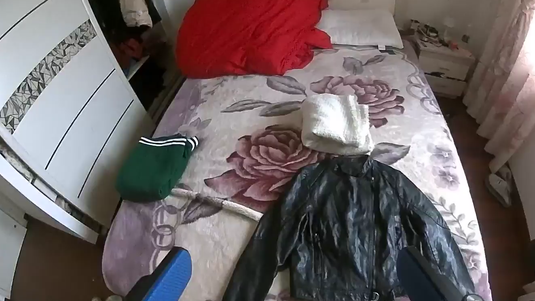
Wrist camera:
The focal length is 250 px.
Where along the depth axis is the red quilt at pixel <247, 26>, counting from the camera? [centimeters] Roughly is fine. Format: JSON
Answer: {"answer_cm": 117}
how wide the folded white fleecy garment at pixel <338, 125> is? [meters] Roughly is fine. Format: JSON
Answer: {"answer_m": 0.25}
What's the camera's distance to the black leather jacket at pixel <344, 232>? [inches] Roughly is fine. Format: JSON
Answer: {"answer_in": 28}
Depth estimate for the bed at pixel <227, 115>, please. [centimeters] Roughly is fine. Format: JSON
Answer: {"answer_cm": 107}
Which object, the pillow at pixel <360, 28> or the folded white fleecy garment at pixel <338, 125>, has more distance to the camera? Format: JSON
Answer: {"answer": "pillow"}
